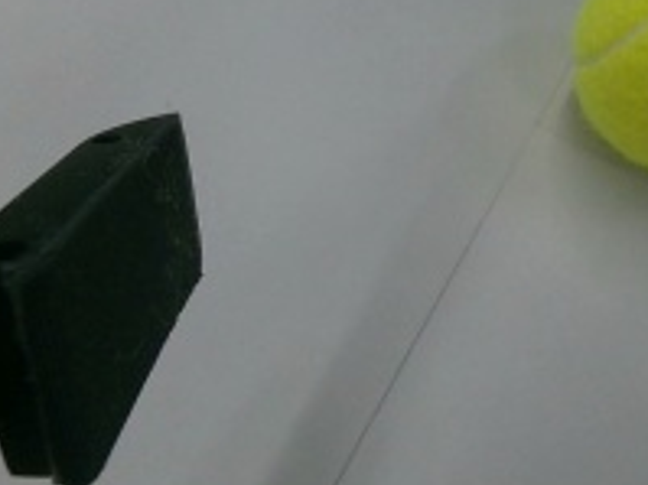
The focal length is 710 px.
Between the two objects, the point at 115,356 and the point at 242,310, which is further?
the point at 242,310

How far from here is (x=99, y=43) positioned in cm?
21.1

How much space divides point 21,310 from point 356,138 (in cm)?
13.8

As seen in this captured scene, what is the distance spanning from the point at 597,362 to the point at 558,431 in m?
0.021

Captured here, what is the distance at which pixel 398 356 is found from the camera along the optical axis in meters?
0.171

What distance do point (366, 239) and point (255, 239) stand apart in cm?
2.8

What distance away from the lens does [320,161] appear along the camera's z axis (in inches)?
7.65

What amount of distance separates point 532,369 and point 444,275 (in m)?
0.032

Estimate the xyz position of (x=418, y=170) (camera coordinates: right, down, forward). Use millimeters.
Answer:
(26, -20, 193)

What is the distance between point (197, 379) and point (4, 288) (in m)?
0.104

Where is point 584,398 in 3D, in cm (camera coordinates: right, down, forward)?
(6.3, 3.8, 16.6)

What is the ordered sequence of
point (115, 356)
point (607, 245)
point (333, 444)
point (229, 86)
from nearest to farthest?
point (115, 356) → point (333, 444) → point (607, 245) → point (229, 86)

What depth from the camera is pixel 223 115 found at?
0.200m

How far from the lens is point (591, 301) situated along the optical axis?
0.176m

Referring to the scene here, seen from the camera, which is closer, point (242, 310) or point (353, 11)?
point (242, 310)

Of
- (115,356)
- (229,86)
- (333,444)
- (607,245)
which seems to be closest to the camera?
(115,356)

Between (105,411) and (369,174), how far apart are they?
12.3 cm

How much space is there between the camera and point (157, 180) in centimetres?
9.2

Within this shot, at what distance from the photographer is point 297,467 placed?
0.526ft

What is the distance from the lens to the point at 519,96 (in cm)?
20.5

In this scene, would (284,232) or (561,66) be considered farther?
(561,66)

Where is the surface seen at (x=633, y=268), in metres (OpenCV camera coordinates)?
(0.083, 0.007, 0.180)

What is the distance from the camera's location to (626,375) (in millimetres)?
168
